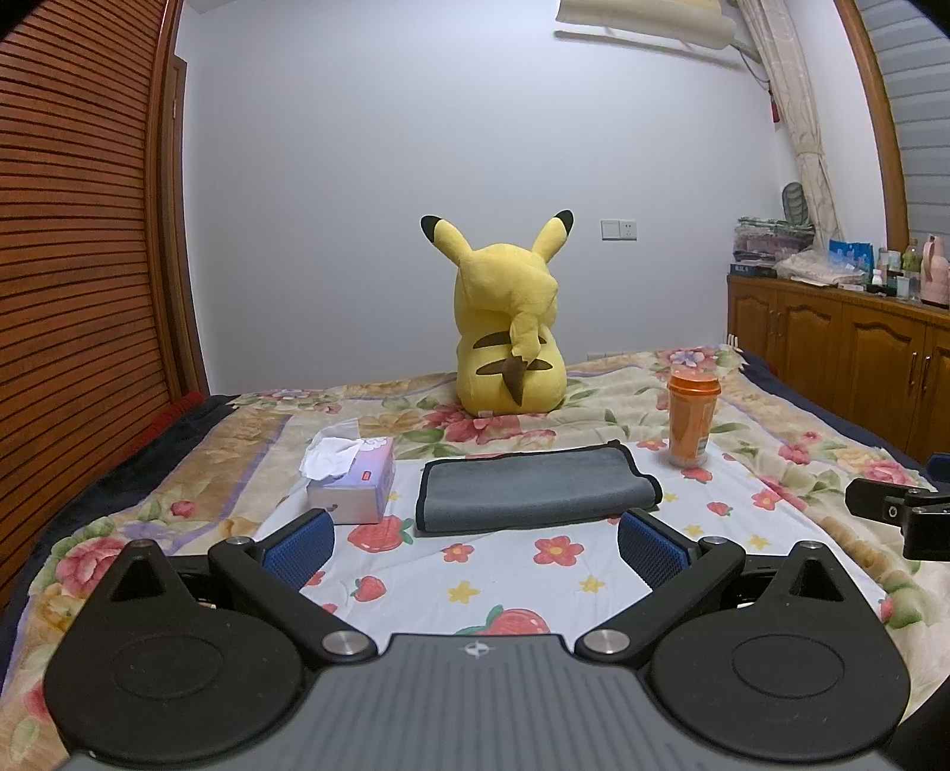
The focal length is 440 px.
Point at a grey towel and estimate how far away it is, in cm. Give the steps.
Pixel: (585, 483)
Endpoints: (417, 501), (652, 476)
Apparent size = √((652 - 417)² + (501 - 476)²) = 236 px
Physical size ≈ 30.5 cm
Depth = focal length · physical size / apparent size = 440 · 30.5 / 236 = 56.9 cm
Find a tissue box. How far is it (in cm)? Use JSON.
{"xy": [354, 499], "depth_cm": 51.9}
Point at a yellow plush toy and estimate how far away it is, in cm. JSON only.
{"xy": [506, 287], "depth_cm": 83.4}
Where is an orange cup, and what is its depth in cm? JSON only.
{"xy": [694, 392], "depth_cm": 57.1}
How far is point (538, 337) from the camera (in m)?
0.923
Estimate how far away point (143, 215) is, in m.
0.714
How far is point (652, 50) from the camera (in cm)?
149.8
